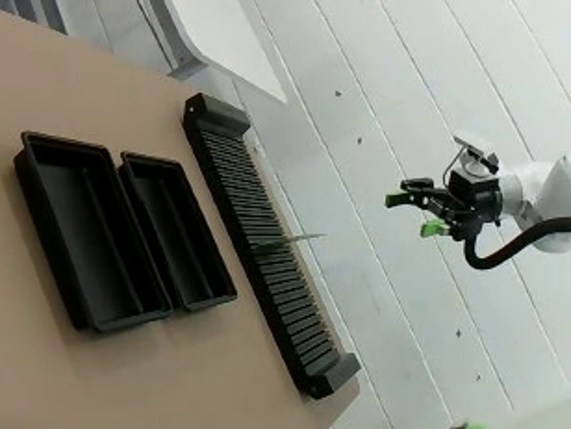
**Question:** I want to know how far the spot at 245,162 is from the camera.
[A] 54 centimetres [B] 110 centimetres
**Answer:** B

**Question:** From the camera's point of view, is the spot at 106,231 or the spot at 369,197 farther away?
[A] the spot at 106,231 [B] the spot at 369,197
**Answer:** B

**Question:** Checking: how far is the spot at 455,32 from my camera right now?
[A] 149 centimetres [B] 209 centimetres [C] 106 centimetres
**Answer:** B

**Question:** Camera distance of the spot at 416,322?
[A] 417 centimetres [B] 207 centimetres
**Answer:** B

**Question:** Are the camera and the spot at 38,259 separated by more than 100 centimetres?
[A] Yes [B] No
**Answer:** B

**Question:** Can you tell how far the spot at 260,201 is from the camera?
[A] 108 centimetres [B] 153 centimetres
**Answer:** A

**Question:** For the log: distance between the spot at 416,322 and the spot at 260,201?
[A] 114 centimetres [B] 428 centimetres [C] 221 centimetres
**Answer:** A

